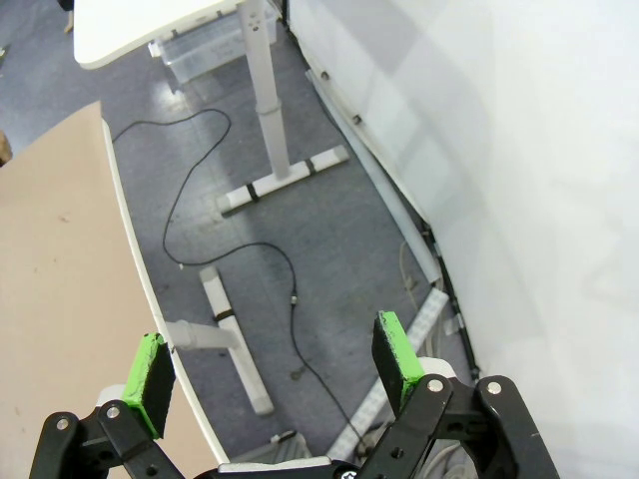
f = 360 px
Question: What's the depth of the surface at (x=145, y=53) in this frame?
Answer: 5.1 ft.

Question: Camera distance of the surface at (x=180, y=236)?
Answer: 4.2 ft.

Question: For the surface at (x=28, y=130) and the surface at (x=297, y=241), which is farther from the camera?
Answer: The surface at (x=28, y=130).

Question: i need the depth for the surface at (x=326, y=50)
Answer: 4.1 ft.

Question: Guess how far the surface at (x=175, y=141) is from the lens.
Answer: 4.6 ft.

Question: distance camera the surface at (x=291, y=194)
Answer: 4.3 ft.

